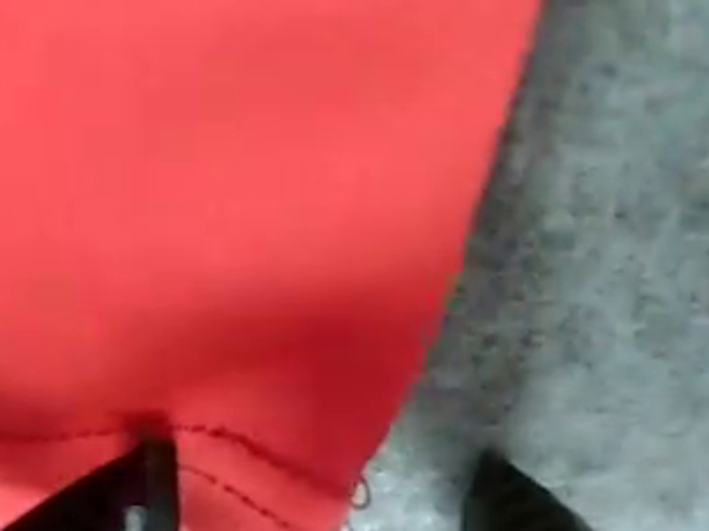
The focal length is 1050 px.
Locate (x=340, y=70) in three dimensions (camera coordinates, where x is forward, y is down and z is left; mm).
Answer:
(101, -19, 1)

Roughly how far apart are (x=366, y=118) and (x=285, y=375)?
3.1 cm

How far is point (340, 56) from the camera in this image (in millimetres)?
101

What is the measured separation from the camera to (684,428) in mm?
119

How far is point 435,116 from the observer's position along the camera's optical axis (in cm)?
10.3

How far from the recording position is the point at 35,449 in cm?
11.9

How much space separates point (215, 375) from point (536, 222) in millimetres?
38

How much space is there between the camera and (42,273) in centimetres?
10.8

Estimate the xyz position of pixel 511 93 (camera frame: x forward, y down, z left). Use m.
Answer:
(0.104, -0.016, -0.015)

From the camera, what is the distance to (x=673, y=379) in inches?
4.61

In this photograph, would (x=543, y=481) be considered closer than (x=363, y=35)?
No

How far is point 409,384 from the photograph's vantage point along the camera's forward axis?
11.6 centimetres

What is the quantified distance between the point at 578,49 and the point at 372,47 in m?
0.020

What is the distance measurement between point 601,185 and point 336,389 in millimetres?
35

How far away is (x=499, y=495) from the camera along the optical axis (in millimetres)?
115

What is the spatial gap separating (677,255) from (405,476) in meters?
0.037

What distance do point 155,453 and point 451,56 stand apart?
5.5cm

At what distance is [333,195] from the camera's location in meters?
0.106

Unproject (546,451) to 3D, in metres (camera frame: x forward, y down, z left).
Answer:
(0.120, 0.021, -0.021)
